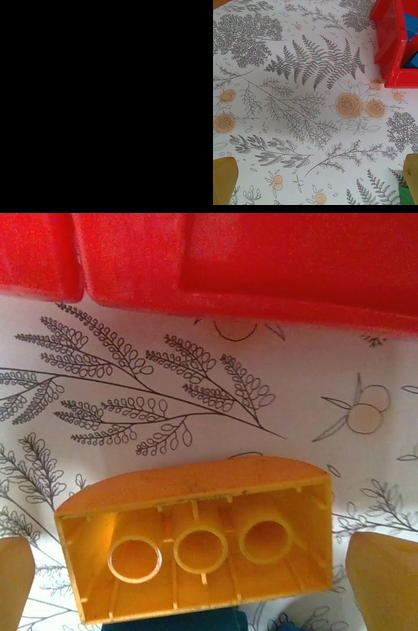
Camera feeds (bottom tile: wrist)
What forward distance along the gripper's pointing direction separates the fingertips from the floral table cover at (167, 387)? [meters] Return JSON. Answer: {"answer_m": 0.019}
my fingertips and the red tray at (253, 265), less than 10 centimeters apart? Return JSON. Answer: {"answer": true}
